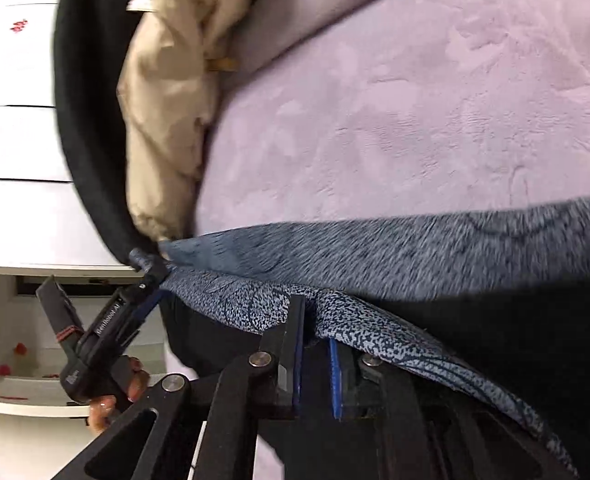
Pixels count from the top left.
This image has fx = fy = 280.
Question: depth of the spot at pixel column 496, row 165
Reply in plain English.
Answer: Close to 9 centimeters.

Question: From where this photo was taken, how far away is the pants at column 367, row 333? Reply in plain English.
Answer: Around 9 centimeters.

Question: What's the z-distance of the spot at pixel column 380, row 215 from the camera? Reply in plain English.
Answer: Depth: 13 centimeters.

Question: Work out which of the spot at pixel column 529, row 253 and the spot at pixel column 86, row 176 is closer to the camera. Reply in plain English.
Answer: Looks like the spot at pixel column 529, row 253.

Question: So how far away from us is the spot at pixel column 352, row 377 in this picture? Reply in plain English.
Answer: It's about 8 centimeters away.

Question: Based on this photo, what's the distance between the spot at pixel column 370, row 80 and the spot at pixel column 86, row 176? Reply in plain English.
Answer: That's roughly 33 centimeters.

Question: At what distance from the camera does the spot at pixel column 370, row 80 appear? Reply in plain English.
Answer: Around 13 centimeters.

